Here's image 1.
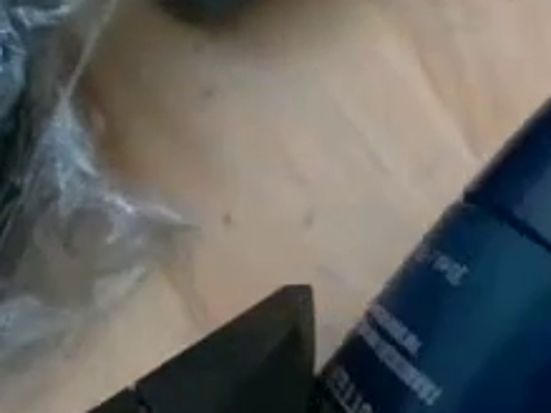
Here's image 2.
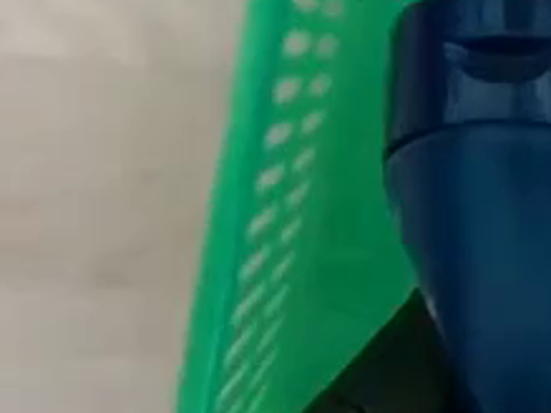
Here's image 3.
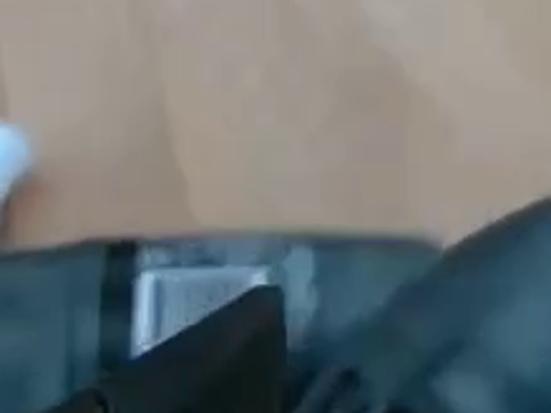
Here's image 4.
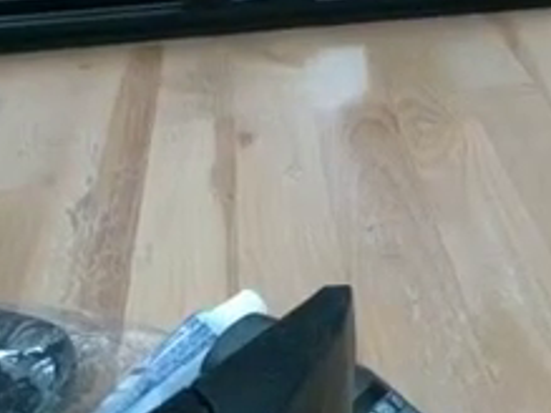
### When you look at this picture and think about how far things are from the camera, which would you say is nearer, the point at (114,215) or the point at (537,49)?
point at (114,215)

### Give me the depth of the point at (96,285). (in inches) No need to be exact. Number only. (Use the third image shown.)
6

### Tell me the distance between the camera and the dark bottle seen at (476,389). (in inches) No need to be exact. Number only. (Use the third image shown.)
4

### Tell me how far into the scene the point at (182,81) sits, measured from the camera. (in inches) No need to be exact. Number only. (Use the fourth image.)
21

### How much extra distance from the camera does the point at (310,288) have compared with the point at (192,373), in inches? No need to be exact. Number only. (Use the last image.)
2

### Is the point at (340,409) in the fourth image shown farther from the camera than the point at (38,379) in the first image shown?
No

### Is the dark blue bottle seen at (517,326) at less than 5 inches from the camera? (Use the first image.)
Yes

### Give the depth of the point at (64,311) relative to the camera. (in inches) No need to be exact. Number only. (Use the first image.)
5

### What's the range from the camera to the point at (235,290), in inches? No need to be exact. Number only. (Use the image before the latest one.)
6

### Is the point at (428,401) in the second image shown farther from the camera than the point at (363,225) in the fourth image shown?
No

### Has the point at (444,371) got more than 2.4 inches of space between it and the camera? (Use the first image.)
Yes

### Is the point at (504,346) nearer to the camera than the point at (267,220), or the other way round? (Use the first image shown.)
point at (504,346)

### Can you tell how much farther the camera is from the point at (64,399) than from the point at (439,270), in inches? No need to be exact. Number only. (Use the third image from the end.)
4

